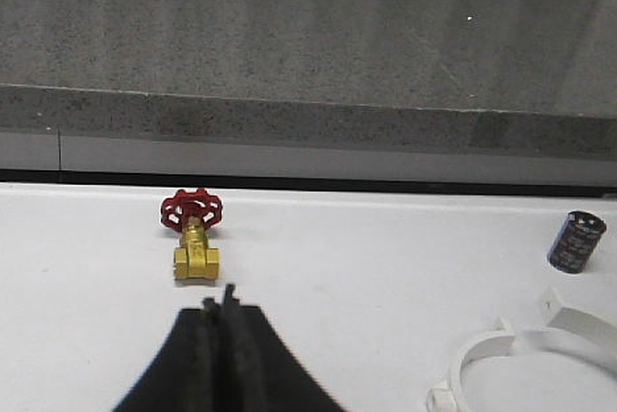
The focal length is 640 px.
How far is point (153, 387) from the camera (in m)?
0.091
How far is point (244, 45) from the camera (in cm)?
65.8
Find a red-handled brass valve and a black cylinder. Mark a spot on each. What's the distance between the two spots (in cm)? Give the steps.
Red-handled brass valve: pixel (190, 213), depth ≈ 53.0 cm
Black cylinder: pixel (582, 230), depth ≈ 52.9 cm
Gap in the image plane ≈ 31.8 cm
Depth gap = 53.0 - 52.9 = 0.1 cm
Total distance = √(gap in the image plane² + depth gap²) = √(31.8² + 0.1²) = 31.8 cm
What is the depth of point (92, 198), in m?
0.580
